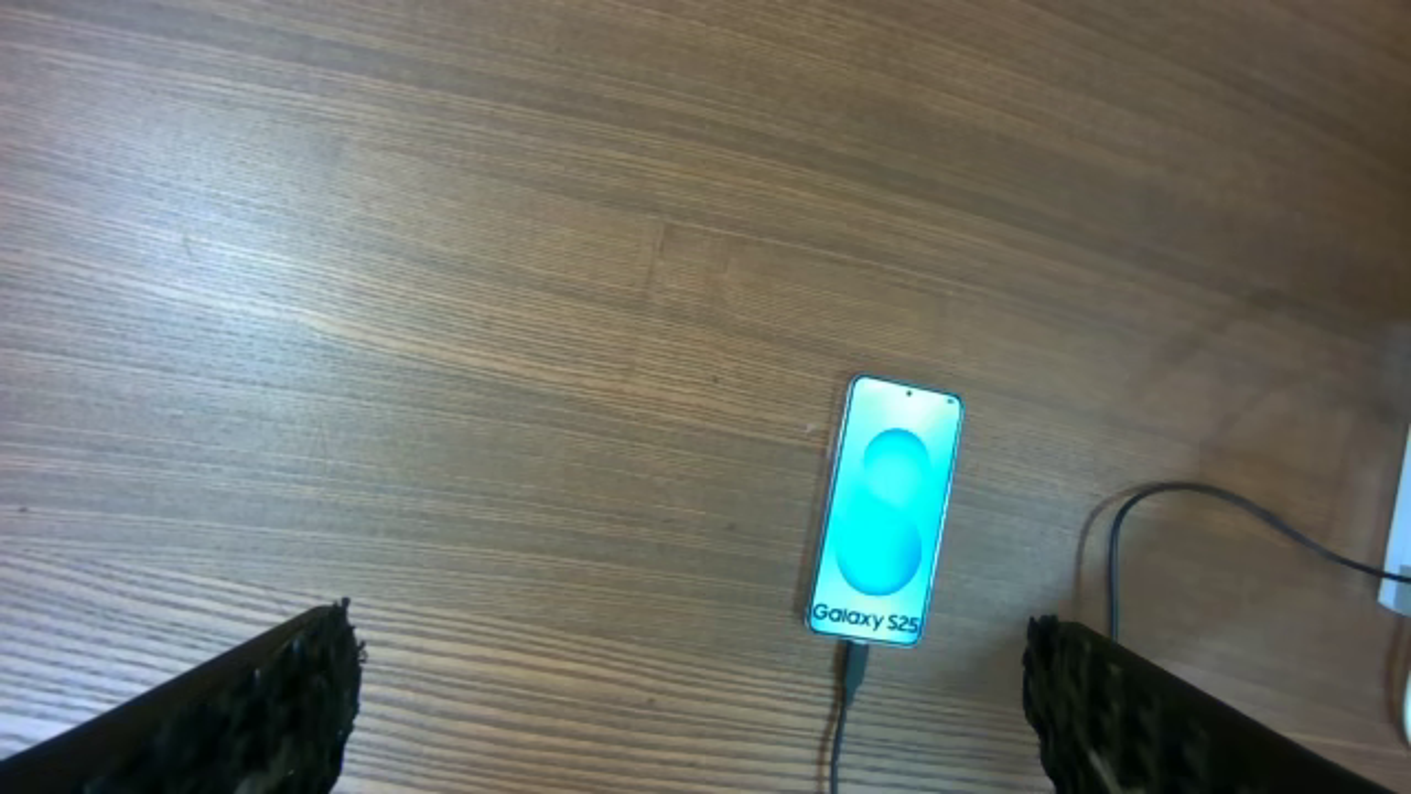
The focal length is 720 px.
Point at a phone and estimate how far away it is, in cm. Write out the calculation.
Position in the image: (898, 433)
Edges: (863, 641), (906, 384)
Span in the image = sqrt((906 - 863)^2 + (641 - 384)^2) = 261 px
Actual span: about 14.5 cm
Distance from the camera = focal length * actual span / span in the image = 720 * 14.5 / 261 = 40.0 cm
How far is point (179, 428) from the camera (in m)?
0.336
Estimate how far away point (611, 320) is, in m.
0.378
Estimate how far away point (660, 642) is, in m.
0.383
